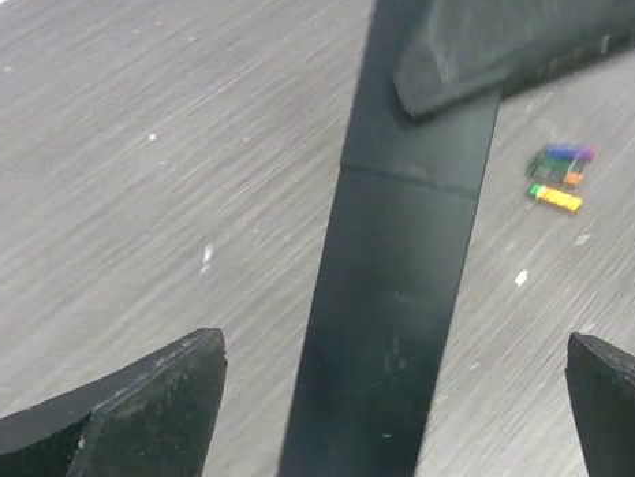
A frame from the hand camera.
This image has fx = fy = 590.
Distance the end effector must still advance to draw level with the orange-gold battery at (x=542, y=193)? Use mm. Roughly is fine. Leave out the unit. 285
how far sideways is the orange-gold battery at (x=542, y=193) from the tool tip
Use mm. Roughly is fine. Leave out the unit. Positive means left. -120
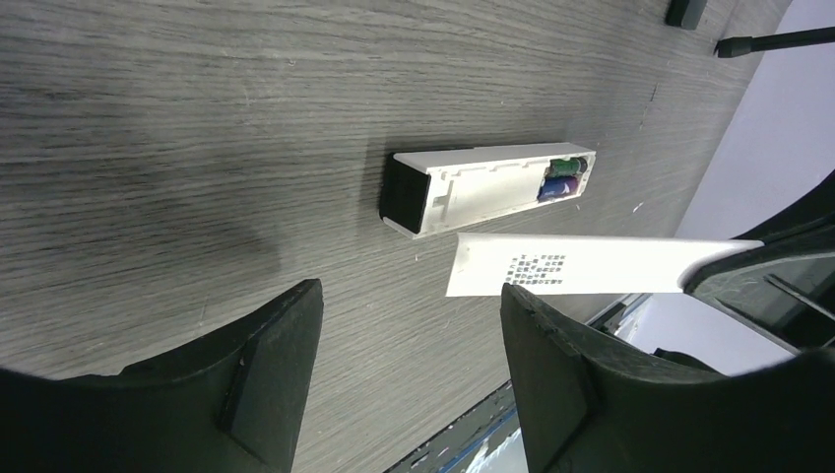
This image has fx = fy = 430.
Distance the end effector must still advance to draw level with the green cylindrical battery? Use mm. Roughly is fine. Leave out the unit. 102
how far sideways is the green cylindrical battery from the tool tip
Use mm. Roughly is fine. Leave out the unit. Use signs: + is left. -91
